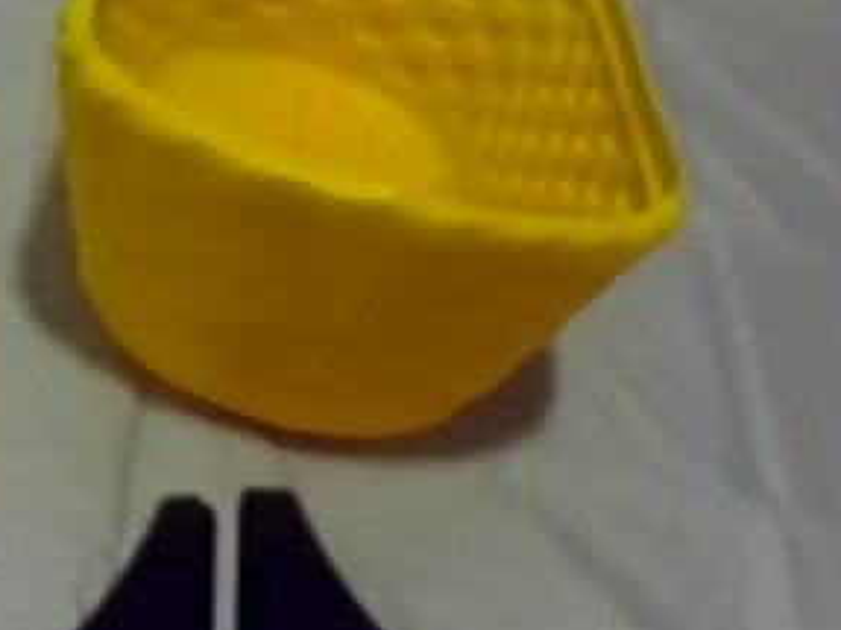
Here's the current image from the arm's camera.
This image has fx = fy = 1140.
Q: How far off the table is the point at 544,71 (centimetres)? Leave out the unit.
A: 5.7
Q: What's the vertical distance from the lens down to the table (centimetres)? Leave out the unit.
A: 26.9
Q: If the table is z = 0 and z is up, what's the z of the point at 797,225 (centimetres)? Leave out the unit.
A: 0.0
